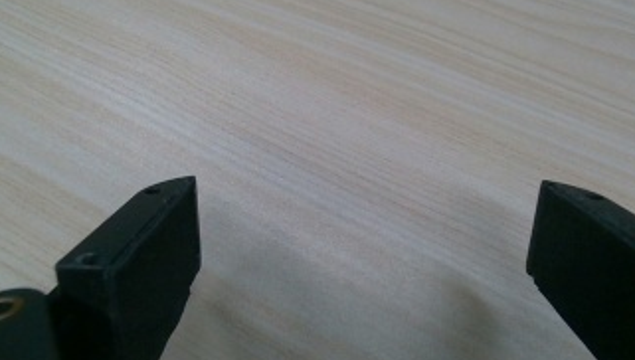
Does pixel column 218, row 228 fall at a range of less than 8 cm from the camera?
No
depth of pixel column 307, row 212
[centimetres] Tell me briefly.
About 12.1 cm.
Hey, which is nearer the camera, pixel column 376, row 307 or pixel column 505, row 137? Tell me briefly.
It's pixel column 376, row 307.
Please tell me the depth of pixel column 88, row 111 as seen from the camera. [centimetres] Tell me briefly.
I'd say 13.3 cm.
